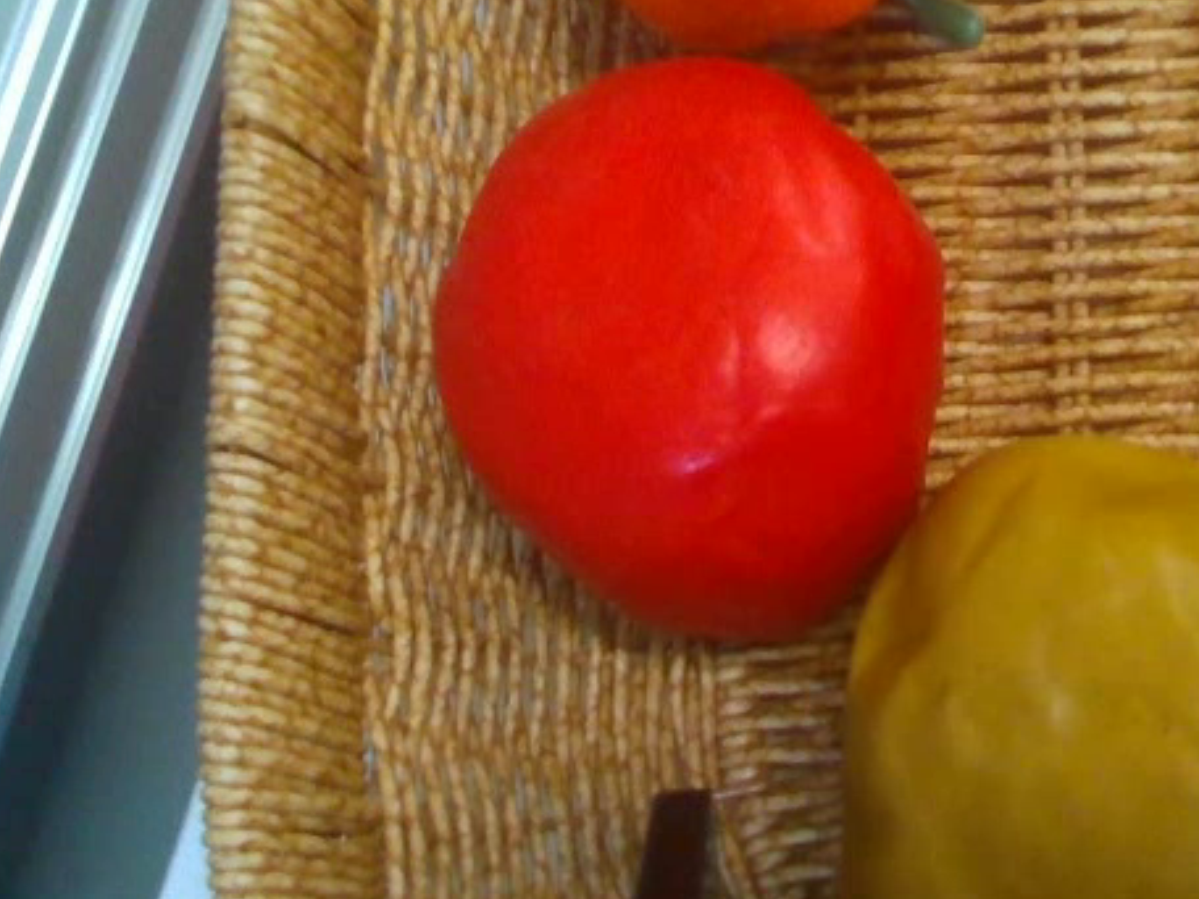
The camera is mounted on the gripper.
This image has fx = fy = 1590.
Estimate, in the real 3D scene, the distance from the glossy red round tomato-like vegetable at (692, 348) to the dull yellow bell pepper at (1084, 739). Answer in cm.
About 6.7cm
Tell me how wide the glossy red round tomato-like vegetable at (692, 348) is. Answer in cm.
About 7.4cm
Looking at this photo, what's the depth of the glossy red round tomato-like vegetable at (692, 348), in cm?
About 19.8cm
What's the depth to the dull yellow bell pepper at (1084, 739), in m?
About 0.183m
